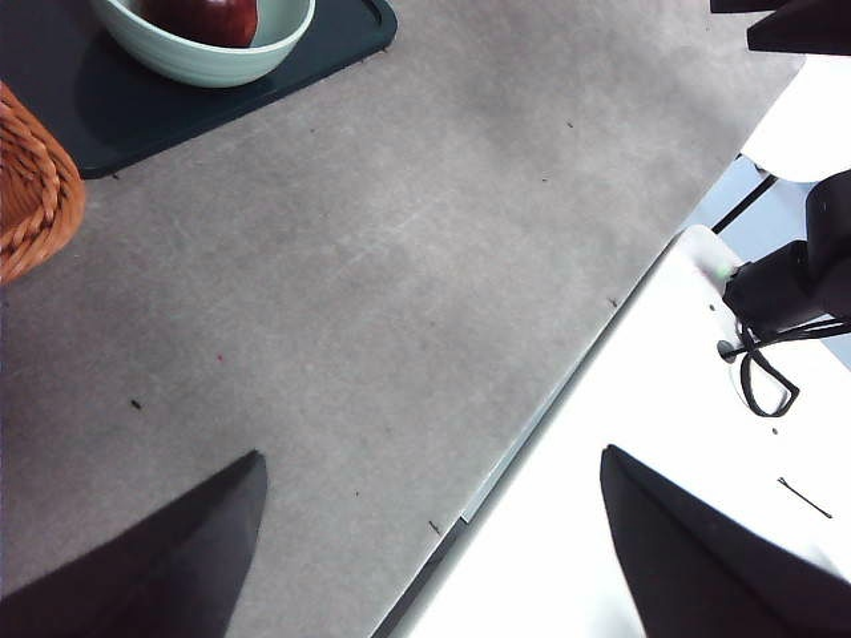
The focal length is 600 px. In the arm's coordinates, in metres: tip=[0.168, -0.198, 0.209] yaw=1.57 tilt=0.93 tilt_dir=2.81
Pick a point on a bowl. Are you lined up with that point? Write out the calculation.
Bowl: pixel (200, 59)
Where the gripper would land, going straight down: (274, 571)
Gap right in the image ≈ -0.077 m
Gap up in the image ≈ 0.239 m
Image right, in the arm's axes = (cos(yaw), sin(yaw)) = (cos(1.57), sin(1.57)) = (0.001, 1.000)
Image up, in the arm's axes = (-sin(yaw), cos(yaw)) = (-1.000, 0.001)
Move = gap right × image right + gap up × image up = -0.077 × (0.001, 1.000) + 0.239 × (-1.000, 0.001) = (-0.239, -0.077) m
New position = tip + move = (0.168, -0.198) + (-0.239, -0.077) = (-0.071, -0.275) m
Distance to move = √((-0.239)² + (-0.077)²) = 0.251 m
Lined up (within 0.02 m)? 0.251 ≥ 0.02, so no
